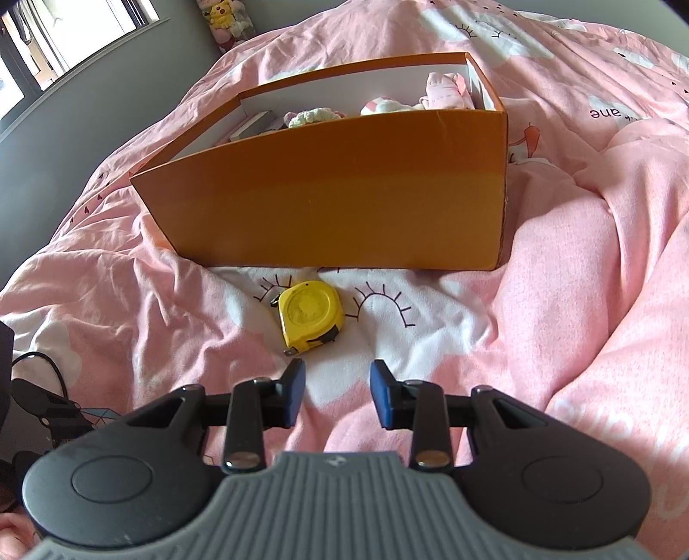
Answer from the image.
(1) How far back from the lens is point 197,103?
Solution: 0.504 m.
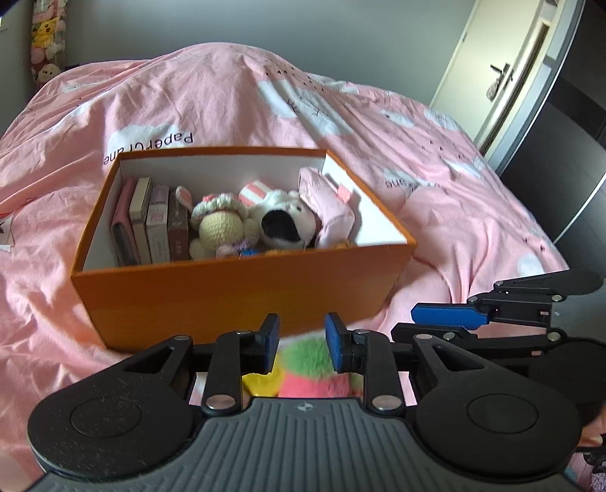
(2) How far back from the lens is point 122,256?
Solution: 0.276 m.
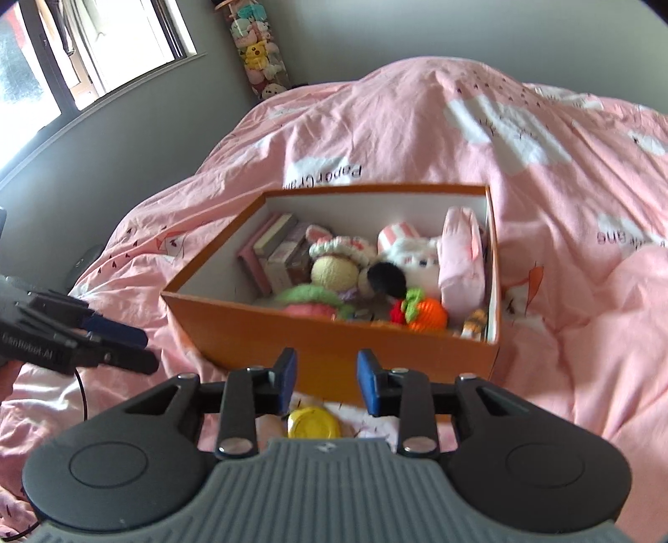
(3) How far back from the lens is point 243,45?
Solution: 1.558 m.
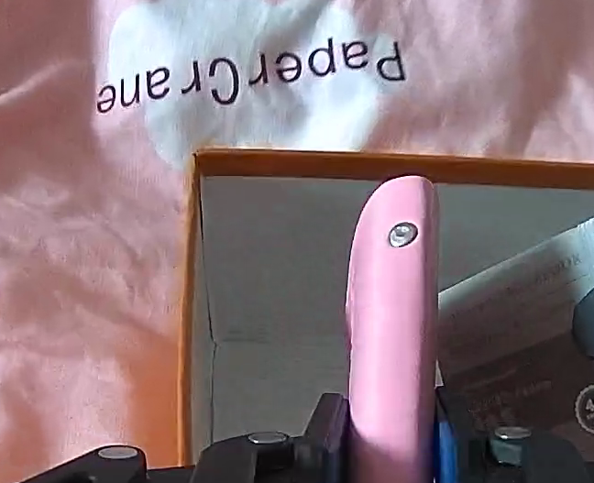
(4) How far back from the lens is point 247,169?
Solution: 0.243 m.
